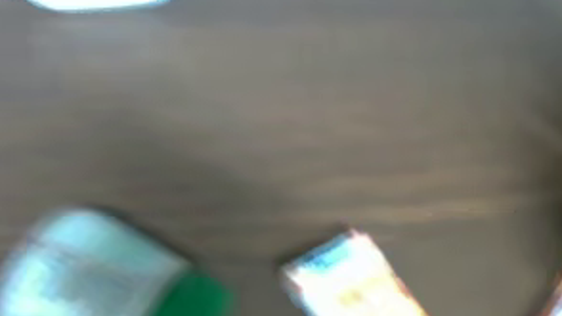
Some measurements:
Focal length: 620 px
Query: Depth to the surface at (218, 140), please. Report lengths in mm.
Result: 415
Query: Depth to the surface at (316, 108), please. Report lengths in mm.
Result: 445
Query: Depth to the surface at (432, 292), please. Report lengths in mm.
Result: 384
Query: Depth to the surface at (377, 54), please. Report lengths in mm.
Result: 485
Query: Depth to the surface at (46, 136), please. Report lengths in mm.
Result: 393
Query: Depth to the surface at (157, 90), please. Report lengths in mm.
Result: 427
